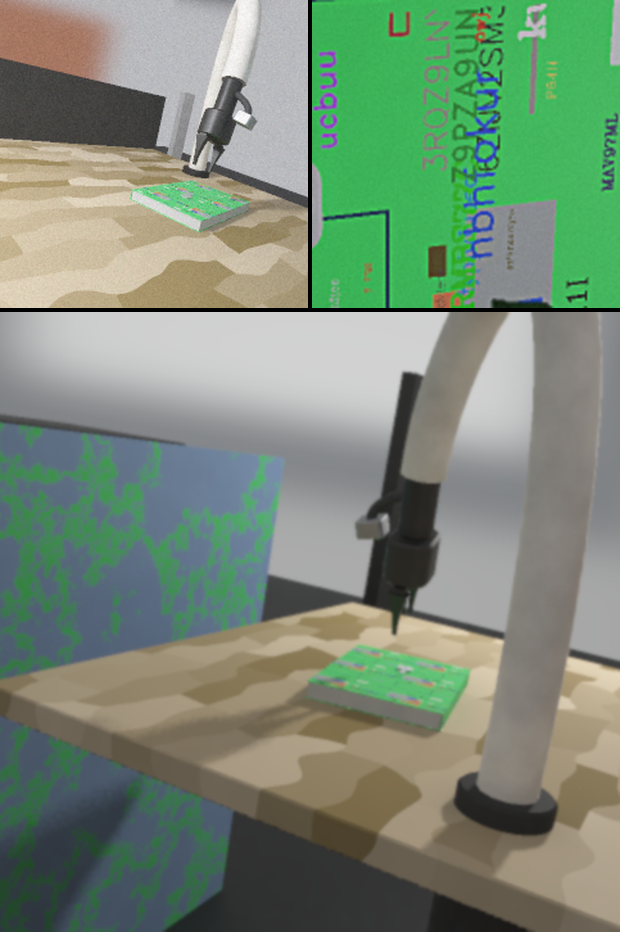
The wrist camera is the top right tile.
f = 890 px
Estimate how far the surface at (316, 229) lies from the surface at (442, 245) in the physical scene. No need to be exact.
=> Roughly 3 cm.
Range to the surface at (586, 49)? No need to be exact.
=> Roughly 20 cm.
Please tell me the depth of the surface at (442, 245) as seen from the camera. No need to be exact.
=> Roughly 20 cm.
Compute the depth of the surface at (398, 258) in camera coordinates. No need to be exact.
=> Roughly 20 cm.
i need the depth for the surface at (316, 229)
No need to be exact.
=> Roughly 18 cm.
